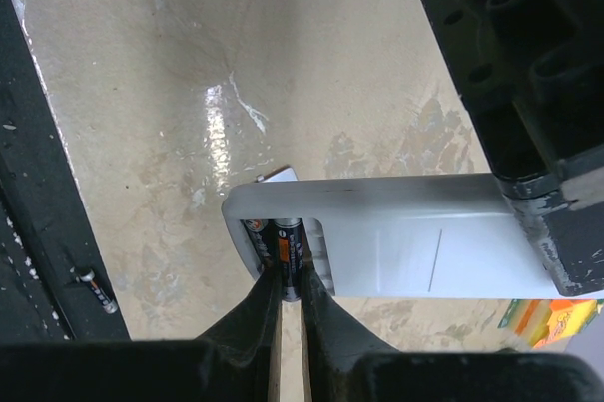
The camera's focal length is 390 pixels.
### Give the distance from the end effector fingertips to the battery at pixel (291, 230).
3 centimeters

